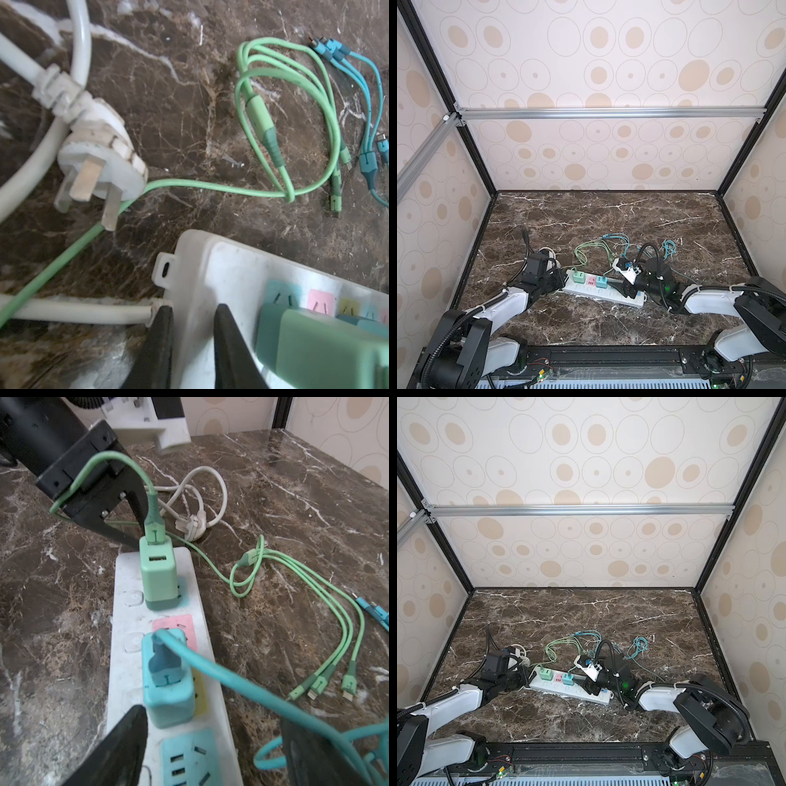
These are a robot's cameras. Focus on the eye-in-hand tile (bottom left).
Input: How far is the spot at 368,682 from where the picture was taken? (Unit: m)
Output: 0.185 meters.
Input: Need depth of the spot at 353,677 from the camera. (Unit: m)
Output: 0.180 meters.
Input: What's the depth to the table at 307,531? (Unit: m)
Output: 0.316 meters.
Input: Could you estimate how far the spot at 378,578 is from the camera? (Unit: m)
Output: 0.260 meters.
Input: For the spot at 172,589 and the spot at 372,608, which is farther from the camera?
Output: The spot at 372,608.
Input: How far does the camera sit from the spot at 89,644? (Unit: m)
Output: 0.210 meters.
